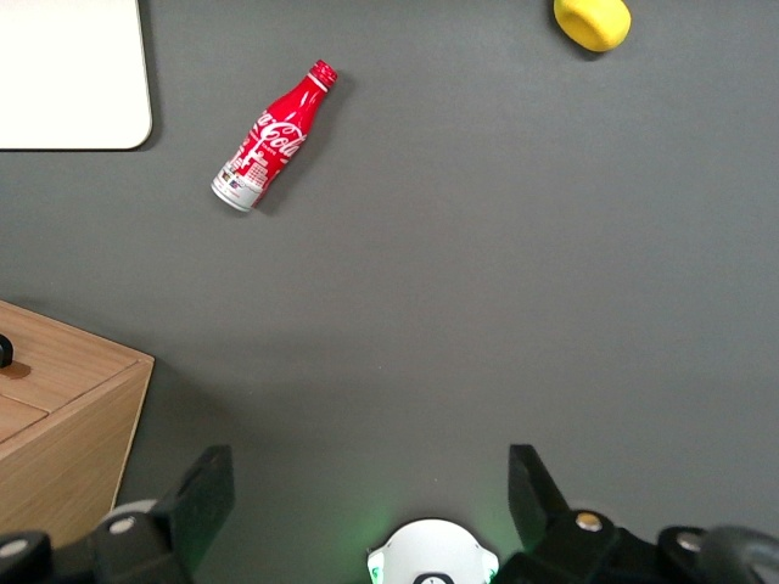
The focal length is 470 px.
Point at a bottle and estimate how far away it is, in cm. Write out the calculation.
Position in the image: (276, 134)
Edges: (227, 202), (328, 66)
Span in pixels = √((328 - 227)² + (202 - 66)²) = 169 px
True span ≈ 18.5 cm
Distance from the camera = focal length × true span / span in pixels = 470 × 18.5 / 169 = 51.4 cm
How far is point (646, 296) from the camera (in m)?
0.584
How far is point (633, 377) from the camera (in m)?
0.609
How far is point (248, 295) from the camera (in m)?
0.597
